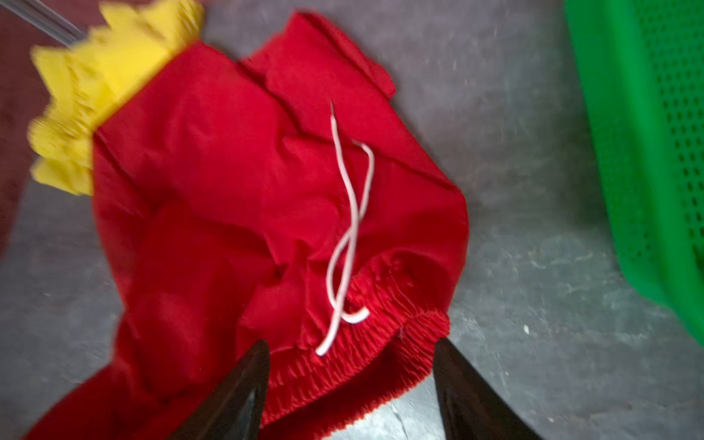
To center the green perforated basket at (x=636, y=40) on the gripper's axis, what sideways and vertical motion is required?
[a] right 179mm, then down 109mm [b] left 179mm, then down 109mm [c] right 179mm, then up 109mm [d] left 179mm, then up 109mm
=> [c] right 179mm, then up 109mm
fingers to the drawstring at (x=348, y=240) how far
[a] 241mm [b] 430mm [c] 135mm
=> [c] 135mm
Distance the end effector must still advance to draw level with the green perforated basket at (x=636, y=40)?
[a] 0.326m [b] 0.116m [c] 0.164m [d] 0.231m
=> [b] 0.116m
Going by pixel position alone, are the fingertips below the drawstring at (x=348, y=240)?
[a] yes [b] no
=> [a] yes
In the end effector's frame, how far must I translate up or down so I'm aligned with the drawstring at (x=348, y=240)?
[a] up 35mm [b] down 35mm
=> [b] down 35mm
